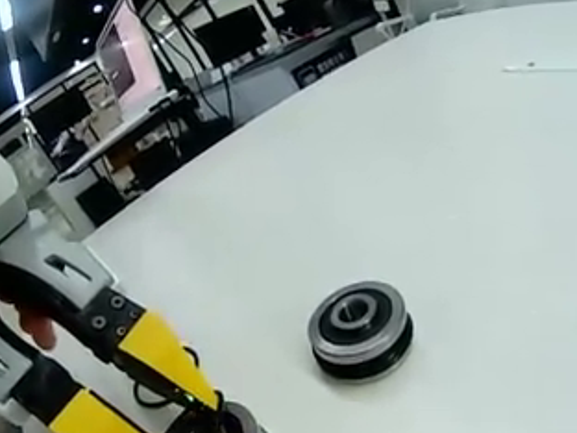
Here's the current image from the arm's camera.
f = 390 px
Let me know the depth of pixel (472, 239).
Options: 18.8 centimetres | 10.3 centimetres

18.8 centimetres

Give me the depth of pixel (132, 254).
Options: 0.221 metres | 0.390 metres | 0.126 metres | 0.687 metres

0.390 metres

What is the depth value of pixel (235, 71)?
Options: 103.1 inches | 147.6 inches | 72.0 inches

103.1 inches

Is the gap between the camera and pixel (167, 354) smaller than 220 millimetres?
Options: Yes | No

Yes

